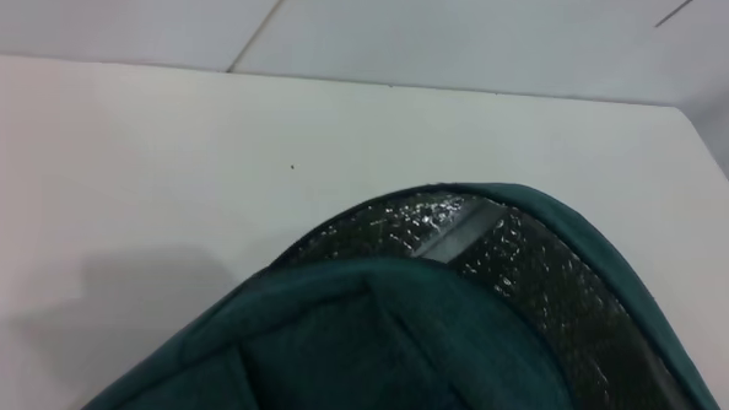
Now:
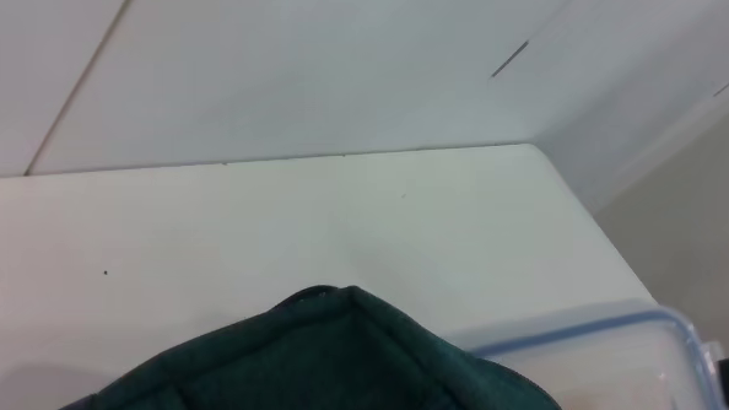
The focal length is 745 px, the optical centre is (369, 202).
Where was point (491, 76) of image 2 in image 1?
[654, 27]
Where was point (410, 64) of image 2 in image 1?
[579, 4]
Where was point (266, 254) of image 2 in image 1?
[423, 174]
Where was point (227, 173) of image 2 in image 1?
[391, 96]
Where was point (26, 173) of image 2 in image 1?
[228, 71]
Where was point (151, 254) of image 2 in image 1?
[326, 158]
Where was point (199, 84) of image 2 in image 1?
[387, 1]
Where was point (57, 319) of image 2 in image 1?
[250, 200]
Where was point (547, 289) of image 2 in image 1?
[684, 250]
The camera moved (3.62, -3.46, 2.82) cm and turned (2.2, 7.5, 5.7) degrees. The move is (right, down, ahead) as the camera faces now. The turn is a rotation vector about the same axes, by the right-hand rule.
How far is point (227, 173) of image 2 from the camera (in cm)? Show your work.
Match in image 1: (391, 96)
Lens distortion: small
Corrected for the turn = (391, 96) rotated by (-2.2, -7.5, -5.7) degrees = (284, 128)
Shift in x = 284 - 227 = 57 px
Pixels from centre = 284 - 369 = -85 px
Depth = (focal length * move right - pixels from centre * move ahead) / shift = (745 * 3.62 - (-85) * 2.82) / 57 = (2696.9 - (-239.7)) / 57 = 2936.6 / 57 = 51.5 cm
